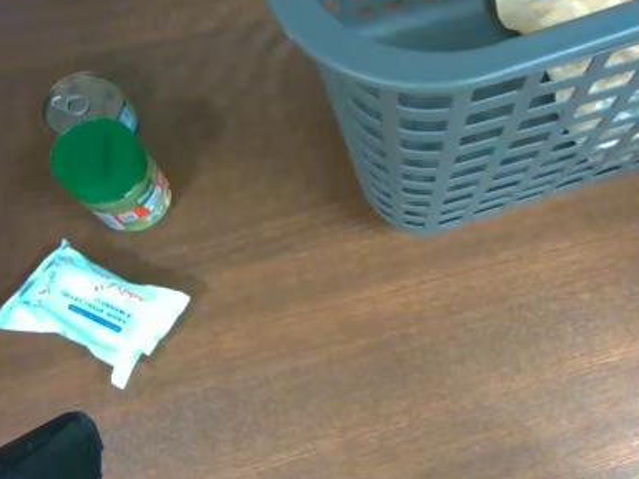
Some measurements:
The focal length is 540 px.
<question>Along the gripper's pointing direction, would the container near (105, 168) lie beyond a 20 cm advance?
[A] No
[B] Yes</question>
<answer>[B] Yes</answer>
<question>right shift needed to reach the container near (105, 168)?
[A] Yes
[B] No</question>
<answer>[B] No</answer>
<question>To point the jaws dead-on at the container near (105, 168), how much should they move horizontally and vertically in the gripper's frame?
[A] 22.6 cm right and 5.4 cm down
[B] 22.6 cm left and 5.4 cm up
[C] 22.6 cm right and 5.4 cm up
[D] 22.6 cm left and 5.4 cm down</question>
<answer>[D] 22.6 cm left and 5.4 cm down</answer>
